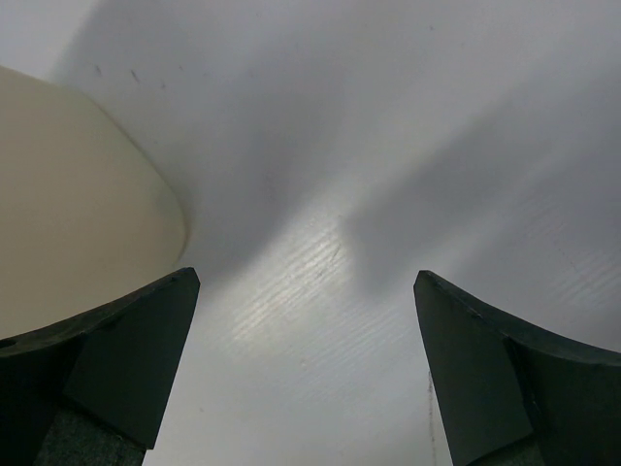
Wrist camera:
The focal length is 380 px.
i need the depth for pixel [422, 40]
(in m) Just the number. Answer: 0.23
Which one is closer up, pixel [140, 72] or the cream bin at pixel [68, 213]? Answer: cream bin at pixel [68, 213]
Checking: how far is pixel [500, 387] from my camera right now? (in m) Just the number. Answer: 0.08
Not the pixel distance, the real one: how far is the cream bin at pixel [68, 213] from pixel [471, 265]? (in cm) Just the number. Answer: 22
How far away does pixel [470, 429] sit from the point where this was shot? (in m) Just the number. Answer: 0.09
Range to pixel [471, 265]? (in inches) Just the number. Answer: 9
